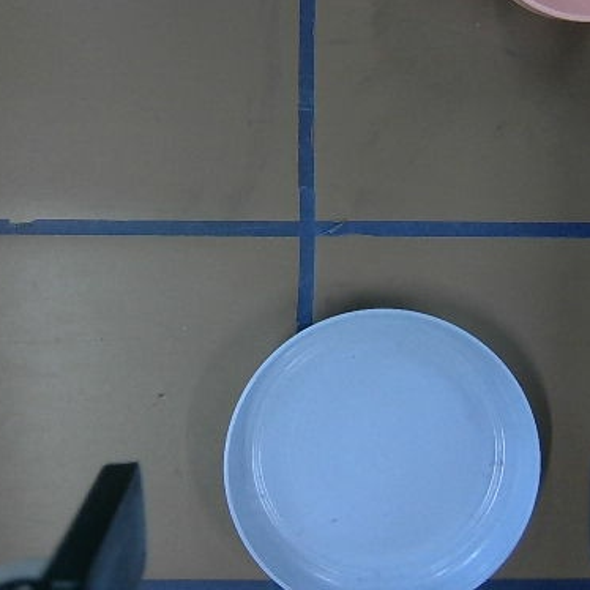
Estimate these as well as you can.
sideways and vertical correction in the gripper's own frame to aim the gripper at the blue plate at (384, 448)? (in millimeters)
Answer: Move the gripper 37 millimeters right and 133 millimeters down.
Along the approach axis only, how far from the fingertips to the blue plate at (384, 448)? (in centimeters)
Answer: 30.9 centimeters ahead.
